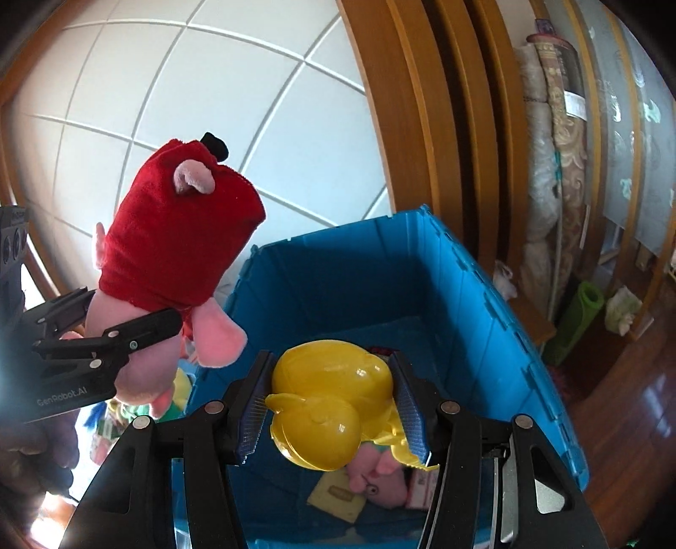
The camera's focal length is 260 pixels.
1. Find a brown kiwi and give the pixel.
I can't tell, because I don't see any brown kiwi.
